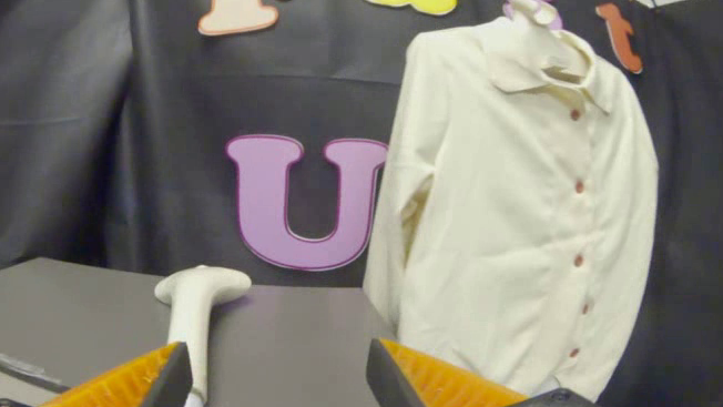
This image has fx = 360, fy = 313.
- camera range gap the point at x=305, y=189 over the garment steamer at pixel x=199, y=313: 43 cm
- camera range to the grey table at pixel x=53, y=307: 28 cm
- depth diff the point at x=235, y=235 - the point at x=419, y=324: 35 cm
- the cream button-up shirt at pixel x=519, y=213 observed depth: 37 cm
- viewer distance to the point at x=477, y=71: 38 cm
- the point at x=294, y=90 camera range: 67 cm
- Euclidean distance the grey table at pixel x=53, y=307 to the cream button-up shirt at pixel x=519, y=213: 53 cm
